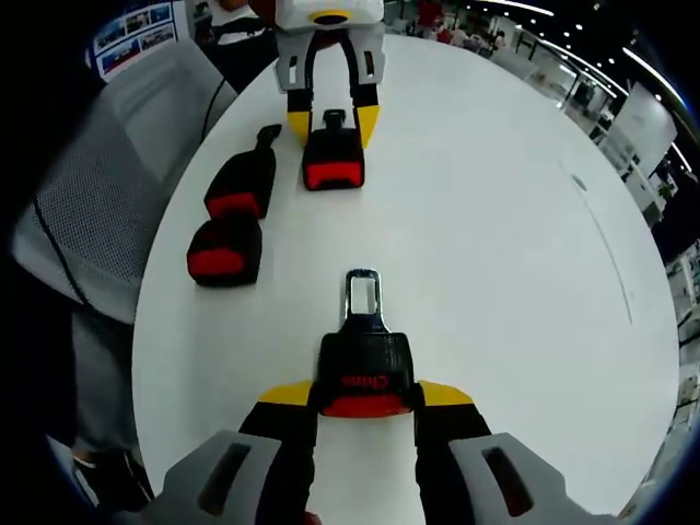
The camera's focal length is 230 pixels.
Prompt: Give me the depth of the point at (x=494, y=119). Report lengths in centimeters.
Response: 30.4

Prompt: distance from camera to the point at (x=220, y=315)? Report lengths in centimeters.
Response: 14.6

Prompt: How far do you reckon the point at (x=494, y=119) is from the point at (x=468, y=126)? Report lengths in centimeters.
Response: 10.7

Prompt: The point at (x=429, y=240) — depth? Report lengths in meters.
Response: 0.178

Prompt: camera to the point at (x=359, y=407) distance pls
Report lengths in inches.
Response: 3.9

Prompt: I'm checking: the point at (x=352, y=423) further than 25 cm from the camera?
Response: no

